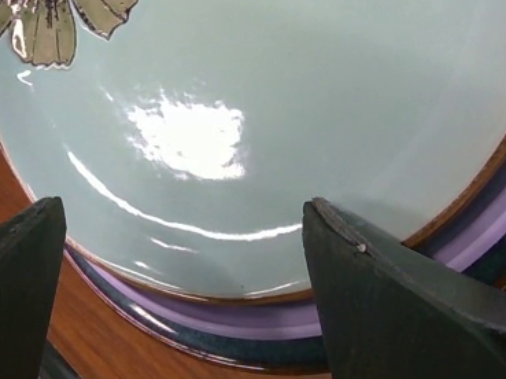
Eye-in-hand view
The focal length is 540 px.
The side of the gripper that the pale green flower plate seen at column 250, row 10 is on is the right.
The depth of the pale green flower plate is 167 millimeters.
